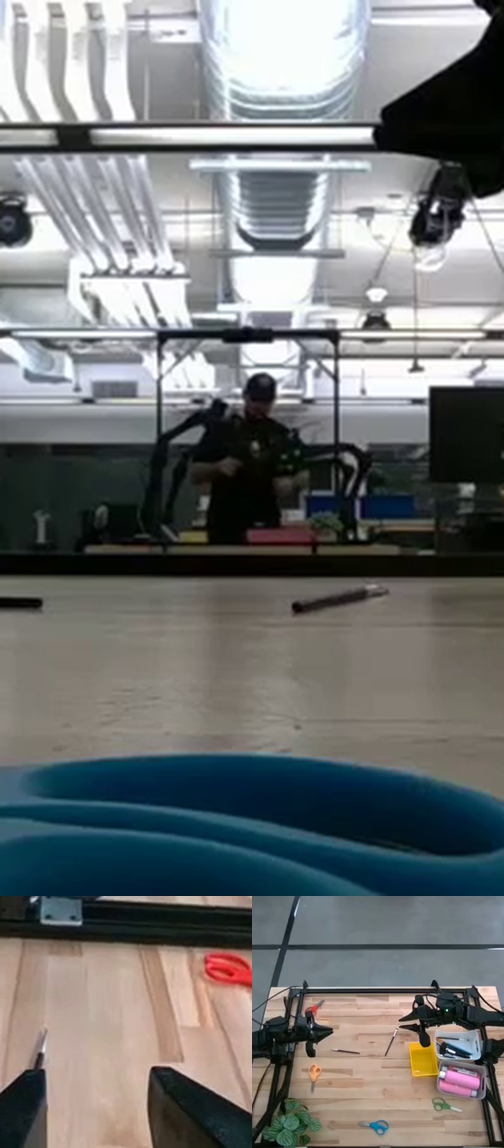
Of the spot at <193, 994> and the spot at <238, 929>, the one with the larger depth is the spot at <238, 929>.
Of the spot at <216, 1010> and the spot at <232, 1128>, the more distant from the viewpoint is the spot at <216, 1010>.
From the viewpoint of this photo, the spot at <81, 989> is 56.6 centimeters away.
